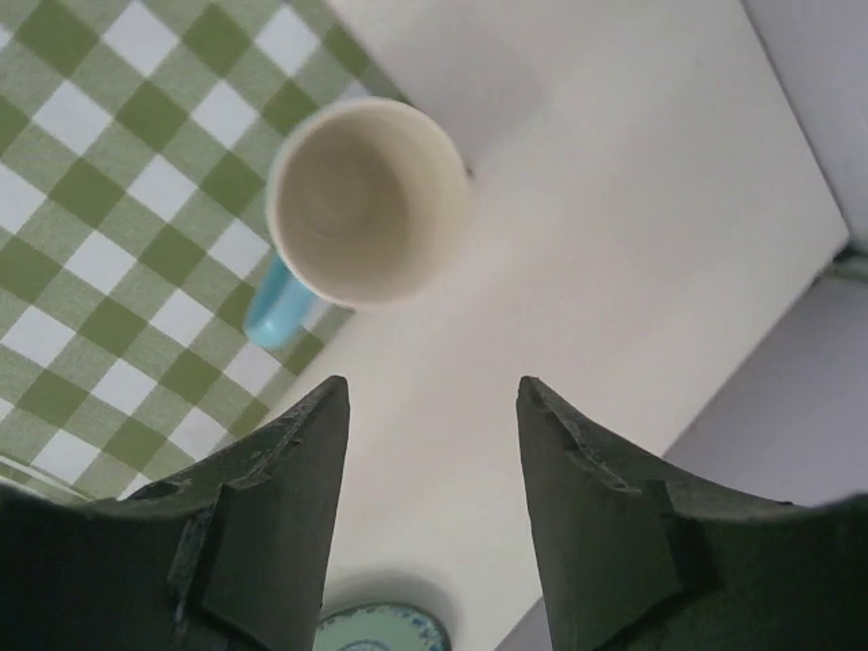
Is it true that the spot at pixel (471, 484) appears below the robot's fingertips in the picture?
Yes.
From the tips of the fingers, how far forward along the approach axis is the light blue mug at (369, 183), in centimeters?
About 17.8 cm.
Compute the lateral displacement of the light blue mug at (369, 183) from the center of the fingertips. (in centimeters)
3.7 cm to the left.
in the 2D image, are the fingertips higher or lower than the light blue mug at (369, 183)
Lower.
